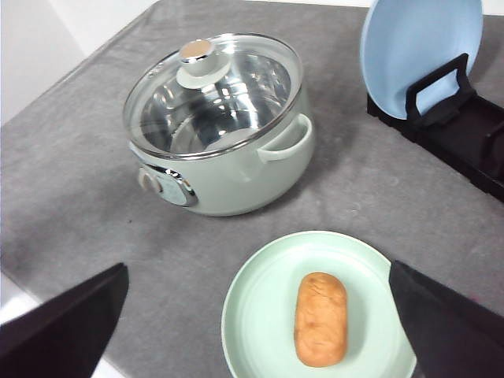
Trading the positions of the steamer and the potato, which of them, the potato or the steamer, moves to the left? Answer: the potato
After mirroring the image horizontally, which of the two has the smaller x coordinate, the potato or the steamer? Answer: the potato
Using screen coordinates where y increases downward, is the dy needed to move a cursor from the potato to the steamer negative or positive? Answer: negative
